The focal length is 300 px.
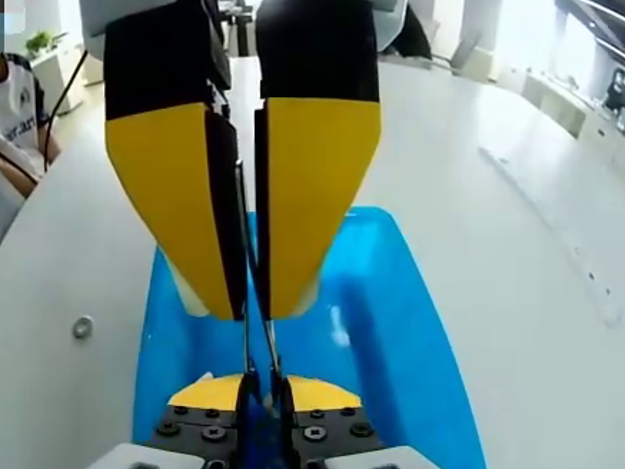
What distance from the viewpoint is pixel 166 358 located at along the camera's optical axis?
113 millimetres

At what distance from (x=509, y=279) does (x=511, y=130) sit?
0.418 metres

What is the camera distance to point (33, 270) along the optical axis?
160 mm

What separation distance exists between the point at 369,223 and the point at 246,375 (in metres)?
0.102

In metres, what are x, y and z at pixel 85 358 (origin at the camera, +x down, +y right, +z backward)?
(0.073, -0.129, -0.128)

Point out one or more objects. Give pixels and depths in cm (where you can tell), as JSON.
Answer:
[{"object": "container", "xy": [408, 319], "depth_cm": 13.5}, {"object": "thin metal tweezers", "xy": [269, 335]}]

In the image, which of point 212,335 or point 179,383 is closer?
point 179,383

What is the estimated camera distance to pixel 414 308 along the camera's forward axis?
131mm

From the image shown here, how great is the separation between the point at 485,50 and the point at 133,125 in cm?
324.1

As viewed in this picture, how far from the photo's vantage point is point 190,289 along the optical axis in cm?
6.2

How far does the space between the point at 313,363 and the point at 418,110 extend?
0.429 meters

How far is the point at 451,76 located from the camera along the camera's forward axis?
2.394 feet

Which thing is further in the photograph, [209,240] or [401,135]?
[401,135]

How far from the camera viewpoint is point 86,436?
9.7cm

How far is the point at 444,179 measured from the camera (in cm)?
29.6

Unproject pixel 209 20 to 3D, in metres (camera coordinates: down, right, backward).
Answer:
(-0.041, -0.018, -0.045)

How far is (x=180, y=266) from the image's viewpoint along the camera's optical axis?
0.190ft

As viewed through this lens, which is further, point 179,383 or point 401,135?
point 401,135
